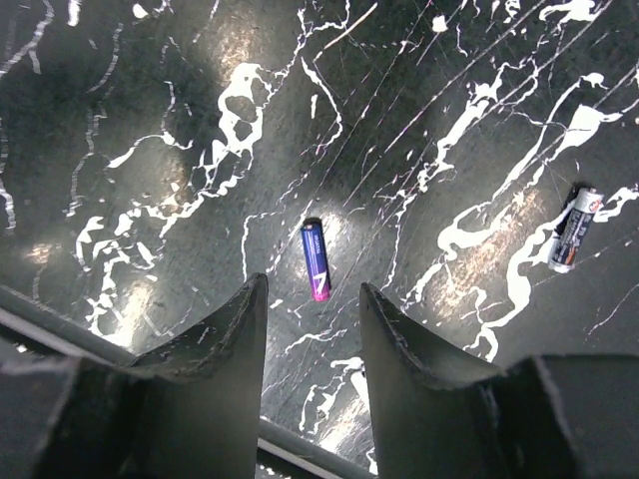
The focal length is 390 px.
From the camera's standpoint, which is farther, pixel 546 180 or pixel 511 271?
pixel 511 271

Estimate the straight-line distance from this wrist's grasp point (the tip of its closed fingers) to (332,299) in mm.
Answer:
80

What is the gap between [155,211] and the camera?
0.219m

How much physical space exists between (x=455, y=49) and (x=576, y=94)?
0.058 metres

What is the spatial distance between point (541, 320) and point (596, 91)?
0.121m

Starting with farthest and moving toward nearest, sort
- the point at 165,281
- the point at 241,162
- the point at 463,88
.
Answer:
the point at 165,281
the point at 241,162
the point at 463,88

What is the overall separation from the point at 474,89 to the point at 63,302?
27.4 centimetres

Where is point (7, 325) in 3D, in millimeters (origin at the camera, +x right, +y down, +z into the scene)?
(-223, 58, 273)

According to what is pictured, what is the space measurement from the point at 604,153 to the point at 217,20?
0.621 feet

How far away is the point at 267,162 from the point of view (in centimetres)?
20.1

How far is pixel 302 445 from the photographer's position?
10.99 inches

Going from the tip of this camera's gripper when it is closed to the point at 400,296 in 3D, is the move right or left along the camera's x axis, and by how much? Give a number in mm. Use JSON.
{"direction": "right", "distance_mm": 46}

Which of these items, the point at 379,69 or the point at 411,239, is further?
the point at 411,239

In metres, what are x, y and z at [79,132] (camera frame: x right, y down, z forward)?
(-0.130, -0.059, 0.206)

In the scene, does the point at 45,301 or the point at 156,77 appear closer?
the point at 156,77

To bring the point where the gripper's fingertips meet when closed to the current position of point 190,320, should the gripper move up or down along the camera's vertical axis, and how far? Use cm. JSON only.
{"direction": "down", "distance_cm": 2.9}

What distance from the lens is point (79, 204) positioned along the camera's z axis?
223 millimetres

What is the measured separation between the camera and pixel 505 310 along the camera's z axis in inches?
8.60

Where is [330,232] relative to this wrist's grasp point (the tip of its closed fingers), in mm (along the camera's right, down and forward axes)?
(6, -26, 62)

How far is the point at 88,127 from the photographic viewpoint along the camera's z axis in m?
0.204

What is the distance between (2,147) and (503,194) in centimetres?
27.0

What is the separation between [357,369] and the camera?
8.0 centimetres

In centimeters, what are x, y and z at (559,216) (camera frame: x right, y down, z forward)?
(11.9, -1.4, 19.5)

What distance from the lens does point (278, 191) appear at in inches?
8.12

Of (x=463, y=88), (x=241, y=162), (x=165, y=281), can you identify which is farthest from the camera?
(x=165, y=281)

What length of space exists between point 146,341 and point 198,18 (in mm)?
196

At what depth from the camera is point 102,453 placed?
0.098 ft
